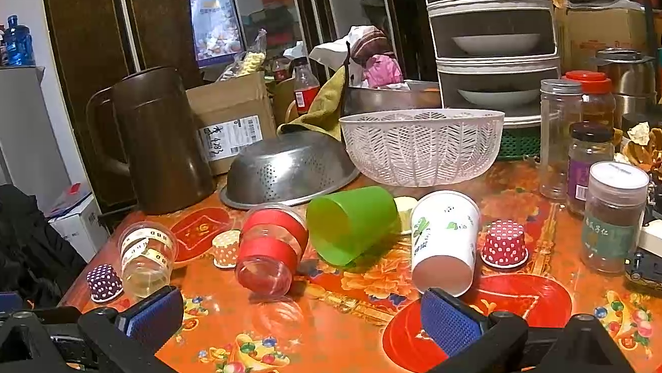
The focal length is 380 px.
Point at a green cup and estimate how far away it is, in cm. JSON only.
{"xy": [348, 222], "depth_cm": 35.2}
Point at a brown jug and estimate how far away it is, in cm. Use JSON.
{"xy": [169, 170], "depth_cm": 63.5}
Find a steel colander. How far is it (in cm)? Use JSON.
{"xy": [292, 167], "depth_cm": 58.1}
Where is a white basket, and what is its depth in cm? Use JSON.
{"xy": [395, 147], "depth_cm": 45.4}
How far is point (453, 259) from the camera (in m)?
0.269
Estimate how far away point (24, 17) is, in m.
1.347
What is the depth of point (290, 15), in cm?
114.4
